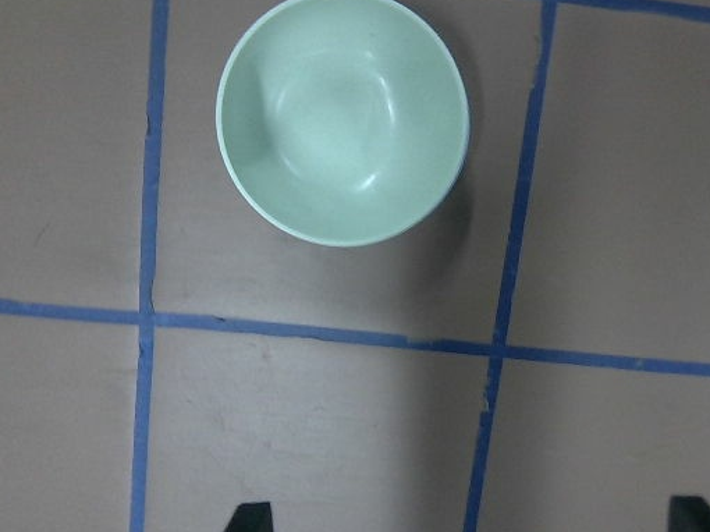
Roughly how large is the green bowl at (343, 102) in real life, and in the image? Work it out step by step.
Actual size ≈ 13.9 cm
Edge pixels: (251, 26), (432, 208)
Apparent size = √((432 − 251)² + (208 − 26)²) = 257 px
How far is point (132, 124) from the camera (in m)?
0.414
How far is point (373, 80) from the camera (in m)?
0.402
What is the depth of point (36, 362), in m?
0.441
